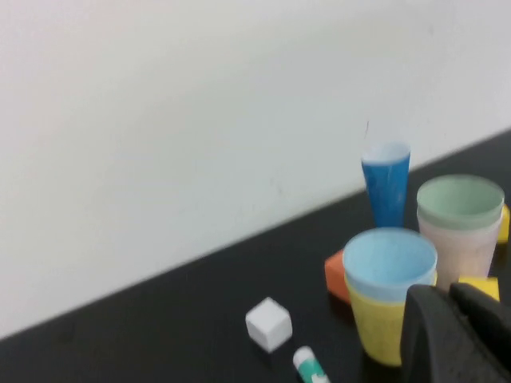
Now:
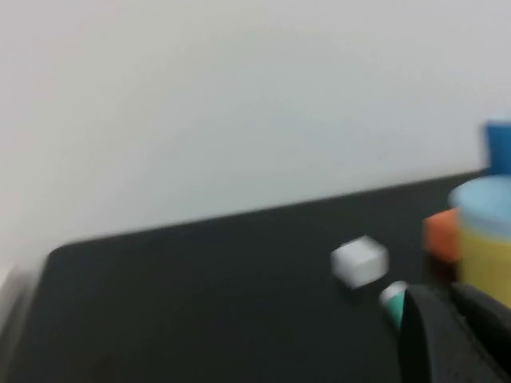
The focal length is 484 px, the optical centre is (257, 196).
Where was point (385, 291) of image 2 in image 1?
[295, 355]
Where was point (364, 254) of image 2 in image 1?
[271, 319]
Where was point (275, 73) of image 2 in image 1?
[159, 142]
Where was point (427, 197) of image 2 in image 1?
[323, 232]
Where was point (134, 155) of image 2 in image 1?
[25, 249]
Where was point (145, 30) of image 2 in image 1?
[13, 126]
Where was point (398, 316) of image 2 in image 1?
[311, 379]
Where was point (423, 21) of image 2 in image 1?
[292, 71]
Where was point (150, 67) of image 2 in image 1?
[26, 161]
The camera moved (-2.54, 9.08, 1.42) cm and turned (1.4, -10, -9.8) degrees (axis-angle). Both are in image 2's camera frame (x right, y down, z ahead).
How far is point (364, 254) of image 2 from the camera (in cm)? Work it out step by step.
In image 1: (271, 319)
Lens distortion: small
Corrected for the turn = (271, 319) rotated by (-1.4, 10, 9.8) degrees = (334, 342)
Parallax in y = 342 − 254 = 88 px
Pixels from centre = 342 − 196 = 146 px
Depth = (focal length × move down − pixels from centre × move ahead) ÷ parallax = (484 × 9.08 − 146 × 1.42) ÷ 88 = (4394.72 − 207.32) ÷ 88 = 4187.4 ÷ 88 = 47.6 cm
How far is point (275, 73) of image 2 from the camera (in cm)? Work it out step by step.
In image 1: (159, 142)
Lens distortion: small
Corrected for the turn = (159, 142) rotated by (-1.4, 10, 9.8) degrees = (254, 146)
Parallax in y = 146 − 73 = 73 px
Pixels from centre = 146 − 196 = -50 px
Depth = (focal length × move down − pixels from centre × move ahead) ÷ parallax = (484 × 9.08 − (-50) × 1.42) ÷ 73 = (4394.72 − (-71)) ÷ 73 = 4465.72 ÷ 73 = 61.2 cm
